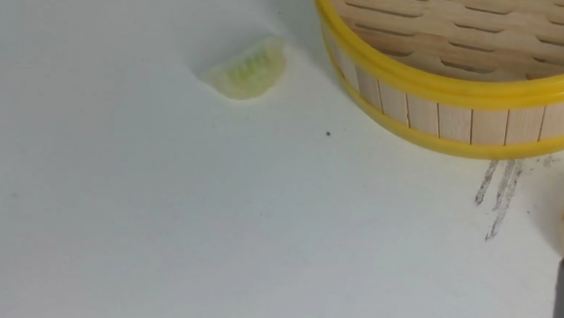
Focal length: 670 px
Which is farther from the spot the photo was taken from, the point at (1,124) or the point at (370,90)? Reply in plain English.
Seen from the camera, of the point at (1,124) and the point at (370,90) the further one is the point at (1,124).
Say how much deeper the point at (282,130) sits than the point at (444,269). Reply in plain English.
The additional distance from the camera to the point at (282,130), beyond the point at (444,269), is 3 inches.
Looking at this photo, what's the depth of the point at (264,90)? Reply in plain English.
Seen from the camera, the point at (264,90) lies at a depth of 17 inches.
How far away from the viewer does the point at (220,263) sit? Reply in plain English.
The z-distance from the camera to the point at (220,263) is 15 inches.
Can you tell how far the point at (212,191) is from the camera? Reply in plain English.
Along the camera's viewing axis, the point at (212,191) is 16 inches out.
